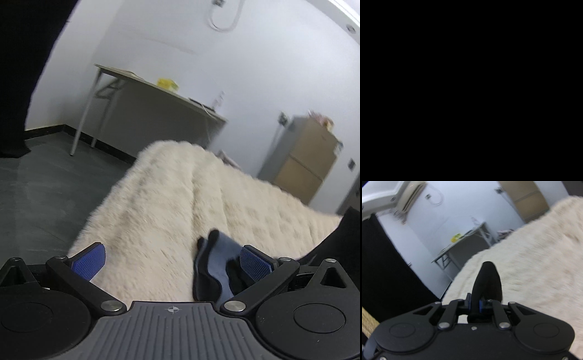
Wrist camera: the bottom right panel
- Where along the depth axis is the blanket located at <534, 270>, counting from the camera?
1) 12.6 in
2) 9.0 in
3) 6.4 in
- 1
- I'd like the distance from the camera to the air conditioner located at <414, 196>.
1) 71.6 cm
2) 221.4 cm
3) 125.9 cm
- 3
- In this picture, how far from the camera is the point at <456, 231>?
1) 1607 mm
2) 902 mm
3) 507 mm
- 1
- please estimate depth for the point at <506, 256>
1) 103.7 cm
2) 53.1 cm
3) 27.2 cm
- 2
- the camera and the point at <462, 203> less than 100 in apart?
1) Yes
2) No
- 1
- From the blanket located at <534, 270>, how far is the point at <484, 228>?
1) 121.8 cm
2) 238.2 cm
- 1
